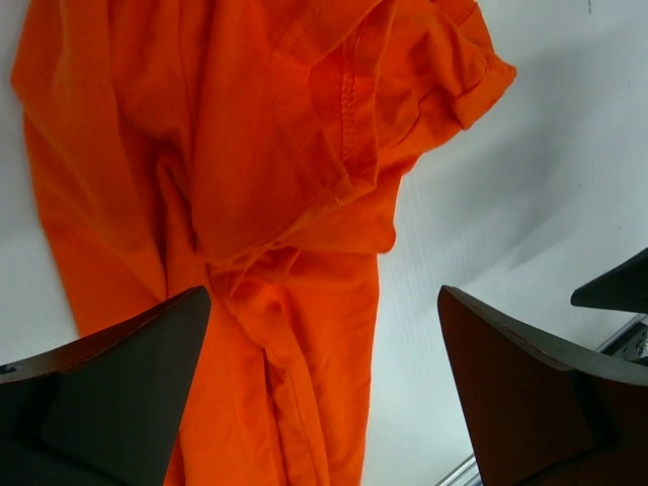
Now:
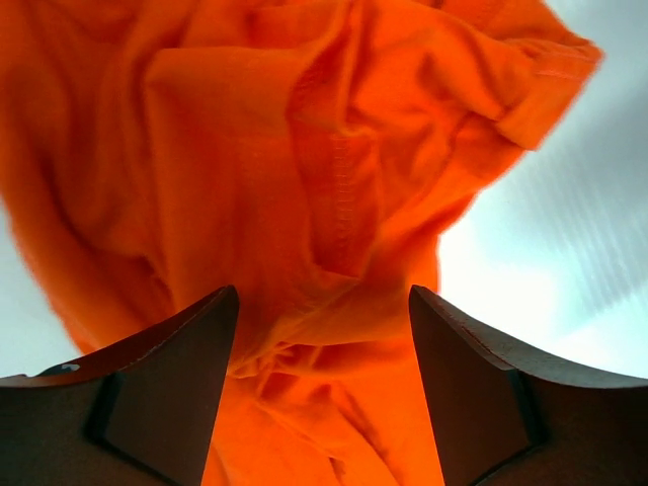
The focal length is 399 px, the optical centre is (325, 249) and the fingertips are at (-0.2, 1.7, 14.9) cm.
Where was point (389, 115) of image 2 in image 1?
[385, 74]
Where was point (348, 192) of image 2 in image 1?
[351, 125]
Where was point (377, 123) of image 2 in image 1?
[375, 77]
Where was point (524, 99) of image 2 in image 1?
[476, 88]
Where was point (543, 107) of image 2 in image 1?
[483, 98]
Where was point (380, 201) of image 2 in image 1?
[376, 137]
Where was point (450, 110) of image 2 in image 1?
[422, 84]
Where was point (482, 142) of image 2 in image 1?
[434, 114]
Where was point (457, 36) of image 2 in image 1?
[444, 27]
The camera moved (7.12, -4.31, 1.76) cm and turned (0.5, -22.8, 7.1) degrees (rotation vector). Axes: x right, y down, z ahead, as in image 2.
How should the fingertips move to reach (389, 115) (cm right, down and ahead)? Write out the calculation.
Same point in image 1: (385, 74)
Lens distortion: small
Without the rotation = (385, 74) rotated by (-0.5, 22.8, -7.1) degrees = (540, 36)
Shift in x = 540 - 389 = 151 px
Pixels from centre = 540 - 325 = 215 px
Depth = (focal length × move right - pixels from centre × move ahead) / shift = (399 × 7.12 - 215 × 1.76) / 151 = (2840.88 - 378.4) / 151 = 2462.48 / 151 = 16.3 cm
Right of the camera = (x - centre x) × depth / focal length = (389 - 325) × 16.3 / 399 = 2.6 cm
Down from the camera = (y - centre y) × depth / focal length = (115 - 249) × 16.3 / 399 = -5.5 cm
From the fingertips = (right, down, depth) - fingertips = (2.6, -5.5, 16.3) - (-0.2, 1.7, 14.9) = (2.8, -7.2, 1.4) cm
Between the fingers? no
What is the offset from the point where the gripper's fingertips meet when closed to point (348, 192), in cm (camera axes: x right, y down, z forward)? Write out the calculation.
Same point in image 1: (351, 125)
Lens distortion: small
Without the rotation = (351, 125) rotated by (-0.5, 22.8, -7.1) degrees = (505, 103)
Shift in x = 505 - 348 = 157 px
Pixels from centre = 505 - 325 = 180 px
Depth = (focal length × move right - pixels from centre × move ahead) / shift = (399 × 7.12 - 180 × 1.76) / 157 = (2840.88 - 316.8) / 157 = 2524.08 / 157 = 16.1 cm
Right of the camera = (x - centre x) × depth / focal length = (348 - 325) × 16.1 / 399 = 0.9 cm
Down from the camera = (y - centre y) × depth / focal length = (192 - 249) × 16.1 / 399 = -2.3 cm
From the fingertips = (right, down, depth) - fingertips = (0.9, -2.3, 16.1) - (-0.2, 1.7, 14.9) = (1.1, -4.0, 1.2) cm
Between the fingers? no
